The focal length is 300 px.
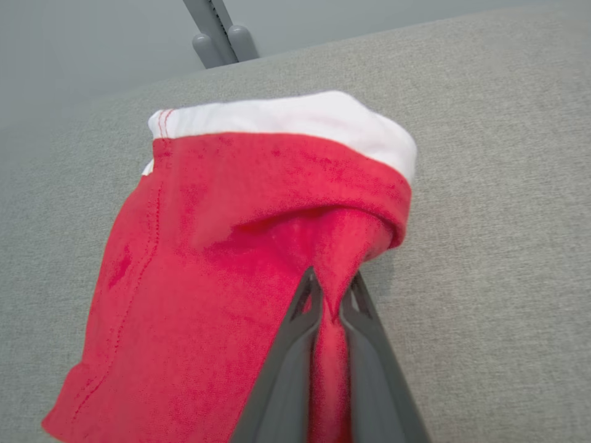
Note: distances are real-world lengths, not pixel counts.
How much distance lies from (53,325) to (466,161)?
273 millimetres

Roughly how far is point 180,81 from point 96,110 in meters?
0.087

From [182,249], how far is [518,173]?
0.633 ft

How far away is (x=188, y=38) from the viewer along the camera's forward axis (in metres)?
0.581

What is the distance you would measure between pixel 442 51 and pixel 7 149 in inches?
16.44

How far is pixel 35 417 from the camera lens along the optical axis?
171 millimetres

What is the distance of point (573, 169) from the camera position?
16.0 centimetres

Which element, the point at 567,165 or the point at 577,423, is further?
the point at 567,165

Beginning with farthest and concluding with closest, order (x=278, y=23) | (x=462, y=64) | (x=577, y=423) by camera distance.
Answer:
(x=278, y=23)
(x=462, y=64)
(x=577, y=423)

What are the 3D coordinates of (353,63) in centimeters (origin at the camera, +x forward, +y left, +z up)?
(25.3, -4.9, 13.4)

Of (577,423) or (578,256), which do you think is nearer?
(577,423)

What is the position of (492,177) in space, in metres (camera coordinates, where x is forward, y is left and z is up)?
(0.170, -0.117, 0.026)

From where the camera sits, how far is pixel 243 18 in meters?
0.543

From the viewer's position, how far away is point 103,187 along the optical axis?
9.51 inches

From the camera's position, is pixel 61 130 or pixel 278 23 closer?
pixel 61 130

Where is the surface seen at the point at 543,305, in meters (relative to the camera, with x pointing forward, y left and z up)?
(0.132, -0.117, -0.040)

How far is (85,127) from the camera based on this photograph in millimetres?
296

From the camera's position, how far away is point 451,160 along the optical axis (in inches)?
7.19

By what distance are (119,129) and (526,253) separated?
0.319m

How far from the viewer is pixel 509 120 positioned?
187mm

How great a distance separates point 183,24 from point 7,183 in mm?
425

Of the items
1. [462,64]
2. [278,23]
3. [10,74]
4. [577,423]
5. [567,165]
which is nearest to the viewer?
[577,423]

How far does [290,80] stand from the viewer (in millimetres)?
259
